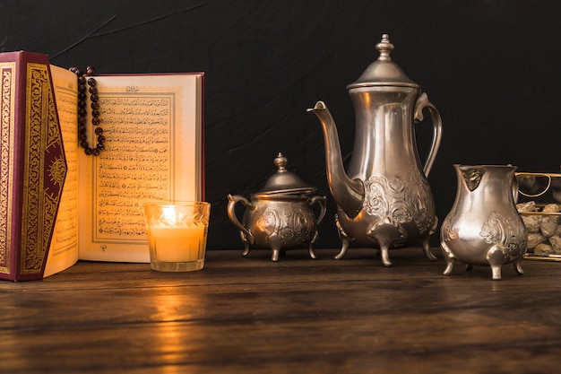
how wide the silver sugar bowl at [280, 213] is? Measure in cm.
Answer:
approximately 10.7 cm
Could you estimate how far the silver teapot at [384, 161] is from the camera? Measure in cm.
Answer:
approximately 125.4 cm
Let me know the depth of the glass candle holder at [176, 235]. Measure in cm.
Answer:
approximately 119.9 cm
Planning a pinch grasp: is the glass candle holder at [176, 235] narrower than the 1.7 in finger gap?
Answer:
no
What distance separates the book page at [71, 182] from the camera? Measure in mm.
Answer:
approximately 1230 mm
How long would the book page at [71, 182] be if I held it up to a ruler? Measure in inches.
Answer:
approximately 8.6 in
